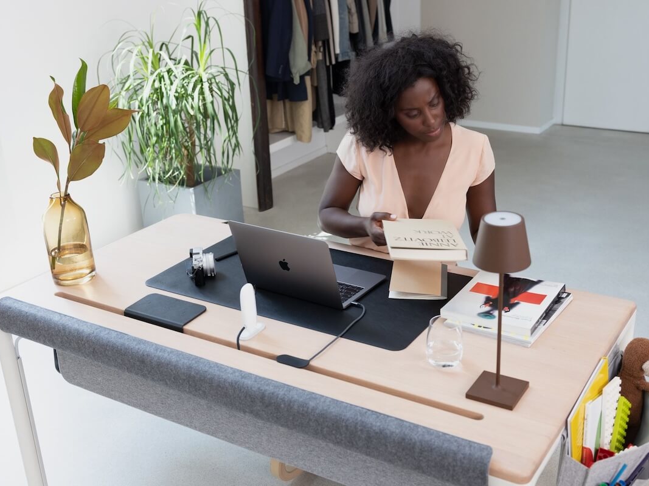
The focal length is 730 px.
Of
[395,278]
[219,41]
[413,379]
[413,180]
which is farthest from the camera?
[219,41]

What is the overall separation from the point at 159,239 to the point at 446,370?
1.01 m

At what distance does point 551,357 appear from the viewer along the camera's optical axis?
4.61 ft

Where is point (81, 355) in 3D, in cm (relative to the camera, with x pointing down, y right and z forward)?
(24, -51, 156)

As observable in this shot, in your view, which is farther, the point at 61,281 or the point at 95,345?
the point at 61,281

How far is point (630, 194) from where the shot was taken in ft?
13.7

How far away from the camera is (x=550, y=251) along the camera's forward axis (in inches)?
137

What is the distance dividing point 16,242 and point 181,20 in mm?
1357

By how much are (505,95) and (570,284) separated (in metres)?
2.85

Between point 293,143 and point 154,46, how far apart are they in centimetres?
136

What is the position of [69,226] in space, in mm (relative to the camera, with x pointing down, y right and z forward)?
(-39, -603, 1741)

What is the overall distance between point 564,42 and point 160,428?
4495 mm

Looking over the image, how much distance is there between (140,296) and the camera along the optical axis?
1.74 meters

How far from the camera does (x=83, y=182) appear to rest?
11.1 feet

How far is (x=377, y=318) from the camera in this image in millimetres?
1586

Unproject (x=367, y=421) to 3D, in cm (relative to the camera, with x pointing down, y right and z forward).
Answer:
(30, 7, 121)

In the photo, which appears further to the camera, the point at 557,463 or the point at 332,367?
the point at 557,463

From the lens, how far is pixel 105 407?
8.02ft

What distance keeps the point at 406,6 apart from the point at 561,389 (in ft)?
15.9

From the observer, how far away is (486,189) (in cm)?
208

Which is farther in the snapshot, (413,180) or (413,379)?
(413,180)

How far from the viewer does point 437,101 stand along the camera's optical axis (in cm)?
193

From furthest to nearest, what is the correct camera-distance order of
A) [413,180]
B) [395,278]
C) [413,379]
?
[413,180]
[395,278]
[413,379]
